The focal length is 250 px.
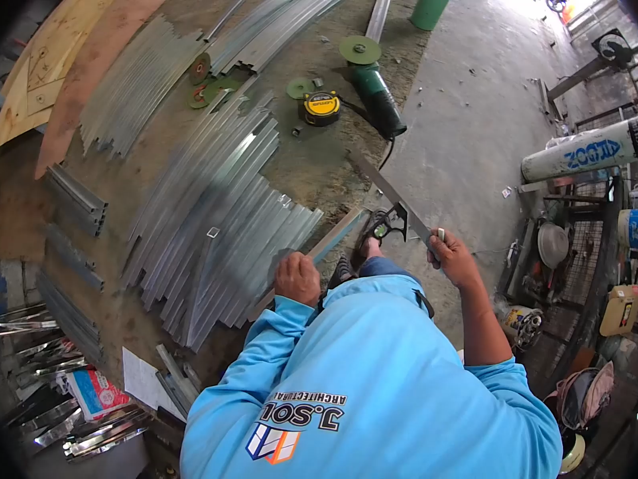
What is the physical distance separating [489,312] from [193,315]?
0.655 meters

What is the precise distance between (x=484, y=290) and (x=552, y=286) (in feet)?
4.566

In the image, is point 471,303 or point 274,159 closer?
point 471,303

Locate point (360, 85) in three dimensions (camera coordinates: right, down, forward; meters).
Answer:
(0.101, -0.386, 0.522)

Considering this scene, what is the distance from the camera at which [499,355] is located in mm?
314

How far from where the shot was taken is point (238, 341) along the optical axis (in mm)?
547

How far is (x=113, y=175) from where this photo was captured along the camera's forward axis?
544 millimetres

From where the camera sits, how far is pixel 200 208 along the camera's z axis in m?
0.524

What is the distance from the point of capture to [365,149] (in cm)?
54.3

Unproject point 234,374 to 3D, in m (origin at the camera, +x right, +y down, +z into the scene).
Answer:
(-0.142, 0.225, 0.348)

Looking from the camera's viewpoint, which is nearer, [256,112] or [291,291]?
[291,291]

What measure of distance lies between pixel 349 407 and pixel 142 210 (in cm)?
65.5

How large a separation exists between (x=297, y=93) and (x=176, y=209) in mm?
419

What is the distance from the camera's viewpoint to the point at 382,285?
547mm

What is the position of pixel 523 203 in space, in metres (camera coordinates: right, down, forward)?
(1.409, -0.247, 1.246)

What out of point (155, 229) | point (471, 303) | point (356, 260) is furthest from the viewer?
point (356, 260)

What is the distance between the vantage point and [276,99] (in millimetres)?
557

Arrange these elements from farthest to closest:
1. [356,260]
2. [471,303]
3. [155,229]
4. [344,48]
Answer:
1. [356,260]
2. [155,229]
3. [344,48]
4. [471,303]

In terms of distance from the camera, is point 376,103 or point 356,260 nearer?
point 376,103

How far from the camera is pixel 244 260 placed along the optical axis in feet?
1.764

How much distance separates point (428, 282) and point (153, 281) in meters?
1.355

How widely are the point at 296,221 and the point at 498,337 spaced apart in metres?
0.482

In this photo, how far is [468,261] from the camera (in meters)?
0.386
